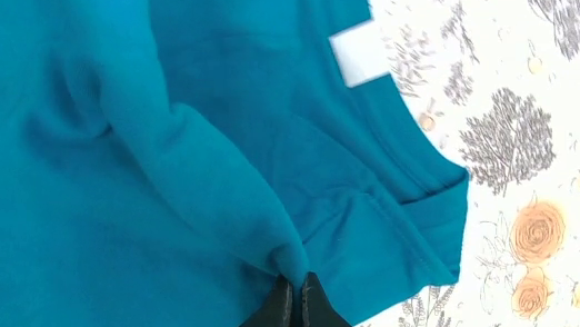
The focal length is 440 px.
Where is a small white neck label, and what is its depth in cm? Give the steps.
Pixel: (358, 46)
Opposite edges: (351, 27), (370, 80)
Span in pixels = sqrt((370 - 351)**2 + (80 - 27)**2) = 56 px
Physical span ~ 2.7 cm
Distance = focal length * physical span / span in pixels = 440 * 2.7 / 56 = 21.2 cm
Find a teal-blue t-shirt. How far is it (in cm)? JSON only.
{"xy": [108, 194], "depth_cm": 19.5}
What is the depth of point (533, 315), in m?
0.276
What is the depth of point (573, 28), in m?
0.244
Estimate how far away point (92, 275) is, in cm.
20.1
